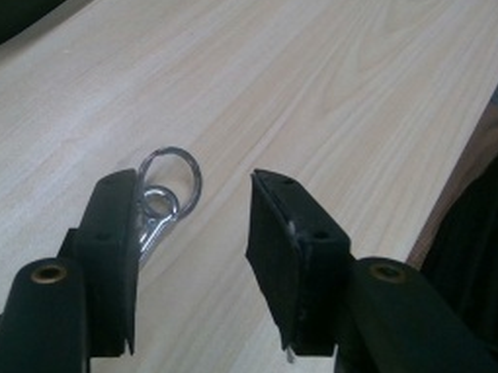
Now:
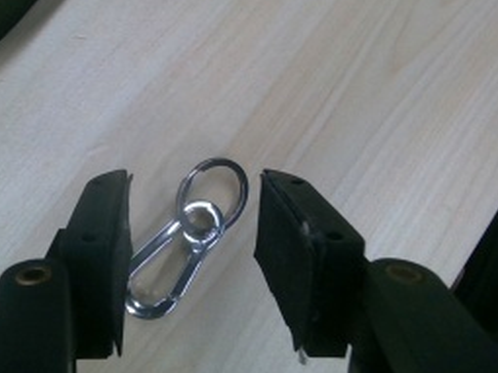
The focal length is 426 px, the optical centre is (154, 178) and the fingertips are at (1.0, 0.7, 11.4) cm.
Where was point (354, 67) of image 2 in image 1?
[292, 105]
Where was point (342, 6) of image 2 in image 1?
[282, 61]
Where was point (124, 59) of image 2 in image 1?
[101, 73]
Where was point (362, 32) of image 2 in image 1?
[298, 81]
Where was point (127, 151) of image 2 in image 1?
[98, 142]
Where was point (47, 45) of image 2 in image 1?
[38, 55]
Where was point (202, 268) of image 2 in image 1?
[157, 251]
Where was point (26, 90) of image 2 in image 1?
[15, 85]
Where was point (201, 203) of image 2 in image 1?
[160, 190]
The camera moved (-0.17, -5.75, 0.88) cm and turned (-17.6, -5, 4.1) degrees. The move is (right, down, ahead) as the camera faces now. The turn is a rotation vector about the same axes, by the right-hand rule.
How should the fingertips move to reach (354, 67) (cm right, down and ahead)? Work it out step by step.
In image 1: (292, 105)
Lens distortion: small
With the camera's turn undone = (292, 105) rotated by (17.6, 5, -4.1) degrees = (342, -61)
Shift in y = -61 − 67 = -128 px
Pixels from centre = -61 − 178 = -239 px
Depth = (focal length × move down − pixels from centre × move ahead) / shift = (426 × (-5.75) − (-239) × 0.88) / (-128) = (-2449.5 − (-210.32)) / (-128) = -2239.18 / (-128) = 17.5 cm
Right of the camera = (x − centre x) × depth / focal length = (354 − 154) × 17.5 / 426 = 8.2 cm
Down from the camera = (y − centre y) × depth / focal length = (67 − 178) × 17.5 / 426 = -4.6 cm
From the fingertips = (right, down, depth) − fingertips = (8.2, -4.6, 17.5) − (1.0, 0.7, 11.4) = (7.2, -5.3, 6.1) cm
Between the fingers? no
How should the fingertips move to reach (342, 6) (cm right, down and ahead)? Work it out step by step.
In image 1: (282, 61)
Lens distortion: small
With the camera's turn undone = (282, 61) rotated by (17.6, 5, -4.1) degrees = (332, -118)
Shift in y = -118 − 6 = -124 px
Pixels from centre = -118 − 178 = -296 px
Depth = (focal length × move down − pixels from centre × move ahead) / shift = (426 × (-5.75) − (-296) × 0.88) / (-124) = (-2449.5 − (-260.48)) / (-124) = -2189.02 / (-124) = 17.7 cm
Right of the camera = (x − centre x) × depth / focal length = (342 − 154) × 17.7 / 426 = 7.8 cm
Down from the camera = (y − centre y) × depth / focal length = (6 − 178) × 17.7 / 426 = -7.1 cm
From the fingertips = (right, down, depth) − fingertips = (7.8, -7.1, 17.7) − (1.0, 0.7, 11.4) = (6.8, -7.8, 6.3) cm
Between the fingers? no
